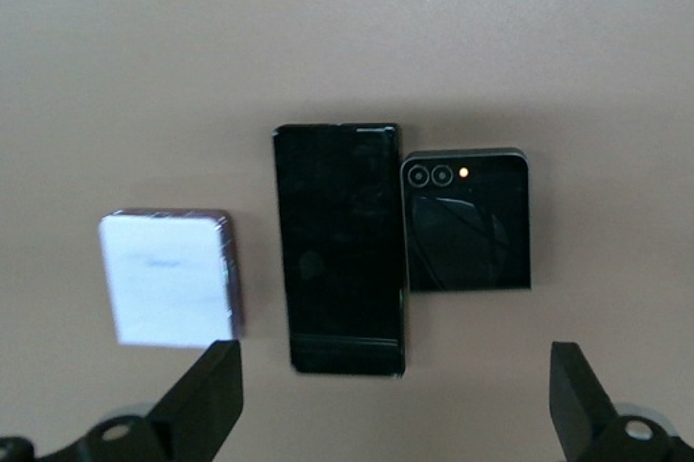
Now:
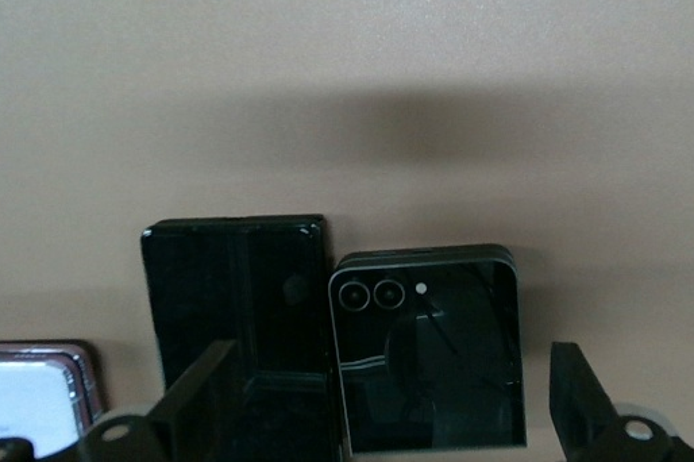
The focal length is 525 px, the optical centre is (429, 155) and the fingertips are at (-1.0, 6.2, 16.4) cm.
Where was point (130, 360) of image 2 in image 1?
[255, 225]
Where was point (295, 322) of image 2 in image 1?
[376, 193]
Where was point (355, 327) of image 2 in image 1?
[418, 197]
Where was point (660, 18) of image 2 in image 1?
out of view
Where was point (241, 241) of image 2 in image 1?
[341, 138]
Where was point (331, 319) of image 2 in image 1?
[401, 193]
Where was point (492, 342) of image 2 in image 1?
[510, 212]
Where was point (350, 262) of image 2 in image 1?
[415, 155]
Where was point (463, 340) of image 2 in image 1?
[490, 209]
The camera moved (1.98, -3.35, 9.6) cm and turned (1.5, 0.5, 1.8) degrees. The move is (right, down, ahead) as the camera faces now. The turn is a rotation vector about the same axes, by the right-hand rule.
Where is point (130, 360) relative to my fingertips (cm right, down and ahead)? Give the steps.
Match in image 1: (255, 225)
Lens distortion: small
With the camera's turn undone = (255, 225) rotated by (-1.5, -0.5, -1.8) degrees = (252, 245)
Disparity in x = 252 - 130 = 122 px
Pixels from centre = 252 - 429 = -177 px
Depth = (focal length · move right - pixels from centre · move ahead) / disparity = (525 · 1.98 - (-177) · 9.6) / 122 = (1039.5 - (-1699.2)) / 122 = 2738.7 / 122 = 22.4 cm
Right of the camera ≈ -12.9 cm
Down from the camera ≈ 8.9 cm
Offset = (right, down, depth) - fingertips = (-12.9, 8.9, 22.4) - (-1.0, 6.2, 16.4) = (-11.9, 2.7, 6.0) cm
Between the fingers? no
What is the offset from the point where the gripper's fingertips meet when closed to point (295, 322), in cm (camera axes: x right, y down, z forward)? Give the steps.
Match in image 1: (376, 193)
Lens distortion: small
With the camera's turn undone = (376, 193) rotated by (-1.5, -0.5, -1.8) degrees = (373, 209)
Disparity in y = 209 - 322 = -113 px
Pixels from centre = 209 - 155 = 54 px
Depth = (focal length · move down - pixels from centre · move ahead) / disparity = (525 · (-3.35) - 54 · 9.6) / (-113) = (-1758.75 - 518.4) / (-113) = -2277.15 / (-113) = 20.2 cm
Right of the camera = (x - centre x) · depth / focal length = (295 - 429) · 20.2 / 525 = -5.2 cm
Down from the camera = (y - centre y) · depth / focal length = (322 - 155) · 20.2 / 525 = 6.4 cm
Offset = (right, down, depth) - fingertips = (-5.2, 6.4, 20.2) - (-1.0, 6.2, 16.4) = (-4.2, 0.2, 3.8) cm
Between the fingers? no
